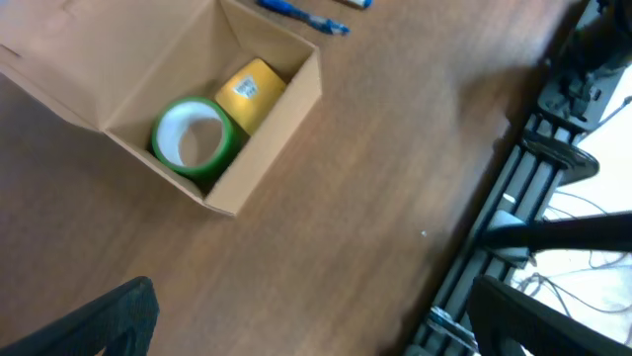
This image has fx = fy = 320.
Query: If I'm looking into the lens and want the green tape roll at column 194, row 123 moved next to the blue marker at column 328, row 26, do I move it to my right or left?
Result: left
Query: If objects are stored in an array ordered by image column, with index 0 at the left, which gets the last index: the blue marker at column 328, row 26 or the green tape roll at column 194, row 123?
Result: the blue marker
